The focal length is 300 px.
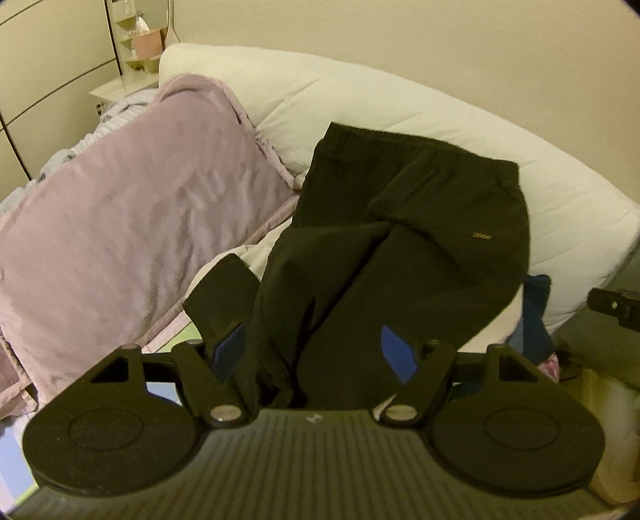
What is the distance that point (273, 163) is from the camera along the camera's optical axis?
0.619 metres

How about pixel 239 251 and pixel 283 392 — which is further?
pixel 239 251

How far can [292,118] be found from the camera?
592 mm

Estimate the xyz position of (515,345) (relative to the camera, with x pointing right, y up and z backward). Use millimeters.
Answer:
(282, -113, -354)

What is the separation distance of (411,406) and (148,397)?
6.5 centimetres

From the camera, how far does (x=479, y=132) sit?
1.393ft

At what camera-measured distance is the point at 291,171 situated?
2.130 ft

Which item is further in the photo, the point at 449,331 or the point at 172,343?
the point at 172,343

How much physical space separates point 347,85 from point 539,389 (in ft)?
1.971

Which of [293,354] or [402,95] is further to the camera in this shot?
[402,95]

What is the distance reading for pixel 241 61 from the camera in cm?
64.3

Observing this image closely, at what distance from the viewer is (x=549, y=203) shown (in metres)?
0.373

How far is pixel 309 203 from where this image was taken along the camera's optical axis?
54.4cm

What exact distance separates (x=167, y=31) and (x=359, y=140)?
3.752 ft

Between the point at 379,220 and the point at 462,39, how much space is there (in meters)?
0.438

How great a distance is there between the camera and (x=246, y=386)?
0.373 meters

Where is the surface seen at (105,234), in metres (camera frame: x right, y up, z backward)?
(-0.376, 0.055, -0.449)

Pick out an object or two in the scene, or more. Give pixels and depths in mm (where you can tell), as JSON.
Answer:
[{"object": "mauve pillow", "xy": [120, 224], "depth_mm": 464}, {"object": "bedside shelf", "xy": [135, 65]}, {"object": "white headboard cushion", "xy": [360, 104], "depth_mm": 514}]
